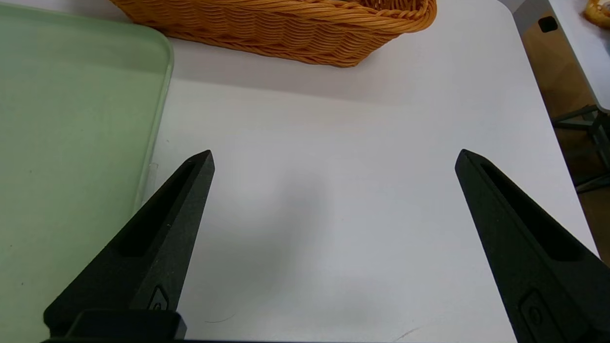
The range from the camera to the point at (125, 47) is 0.290 m.
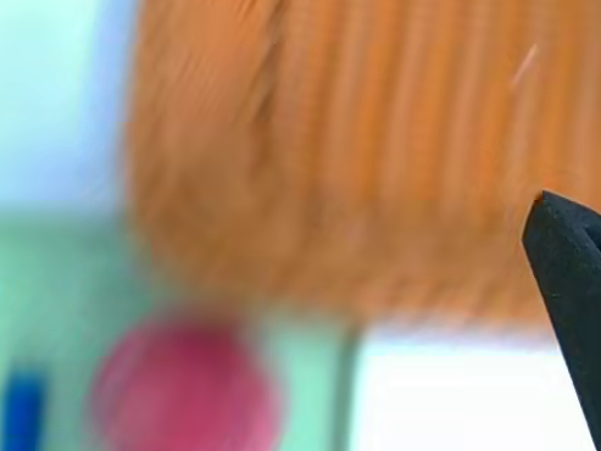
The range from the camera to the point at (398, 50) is 0.328 m.
